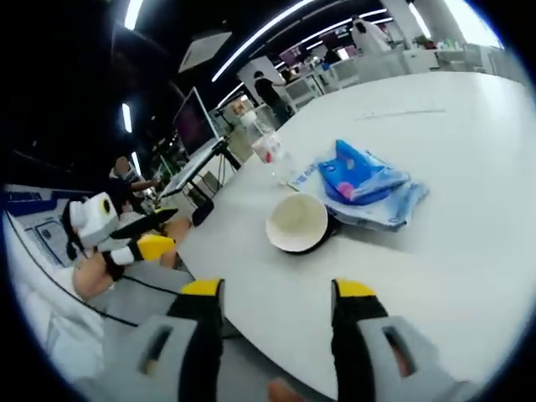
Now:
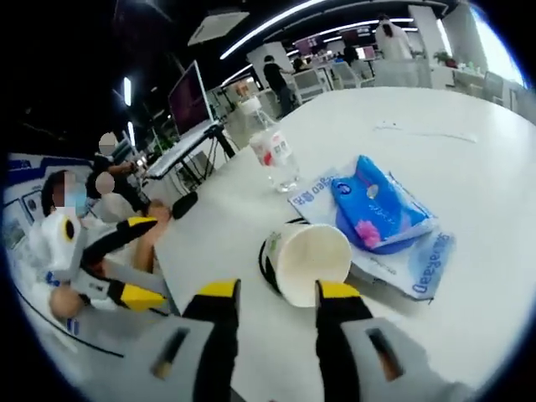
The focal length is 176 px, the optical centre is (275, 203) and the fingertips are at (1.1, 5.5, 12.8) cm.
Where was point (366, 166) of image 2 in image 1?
[342, 147]
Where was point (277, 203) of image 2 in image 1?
[280, 193]
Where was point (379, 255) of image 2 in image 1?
[361, 205]
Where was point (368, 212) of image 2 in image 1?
[348, 178]
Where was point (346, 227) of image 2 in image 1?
[332, 192]
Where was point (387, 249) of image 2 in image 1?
[365, 199]
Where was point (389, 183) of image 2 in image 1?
[360, 154]
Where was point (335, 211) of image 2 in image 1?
[324, 184]
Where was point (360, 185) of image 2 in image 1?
[342, 163]
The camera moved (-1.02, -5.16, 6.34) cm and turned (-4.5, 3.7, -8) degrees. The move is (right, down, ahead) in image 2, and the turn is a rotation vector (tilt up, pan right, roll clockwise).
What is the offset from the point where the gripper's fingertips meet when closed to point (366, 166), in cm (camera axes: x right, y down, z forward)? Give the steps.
Match in image 1: (342, 147)
Lens distortion: too large to triangulate
Depth by eye ≈ 20.0 cm
Right of the camera ≈ 11.7 cm
Down from the camera ≈ -4.8 cm
From the fingertips = (right, down, depth) - fingertips = (11.7, -4.8, 20.0) - (1.1, 5.5, 12.8) = (10.6, -10.3, 7.2) cm
Between the fingers? no
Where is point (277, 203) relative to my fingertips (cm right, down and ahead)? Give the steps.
Match in image 1: (280, 193)
Lens distortion: small
With the camera's turn undone = (280, 193) rotated by (4.5, -3.7, 8) degrees = (271, 179)
Shift in y = 179 - 203 = -24 px
Pixels from centre = 179 - 203 = -24 px
Depth = (focal length · move down - pixels from centre · move ahead) / shift = (176 · (-5.16) - (-24) · 6.34) / (-24) = (-908.16 - (-152.16)) / (-24) = -756 / (-24) = 31.5 cm
Right of the camera = (x - centre x) · depth / focal length = (277 - 275) · 31.5 / 176 = 0.4 cm
Down from the camera = (y - centre y) · depth / focal length = (203 - 203) · 31.5 / 176 = 0.0 cm
From the fingertips = (right, down, depth) - fingertips = (0.4, 0.0, 31.5) - (1.1, 5.5, 12.8) = (-0.7, -5.5, 18.7) cm
Between the fingers? no
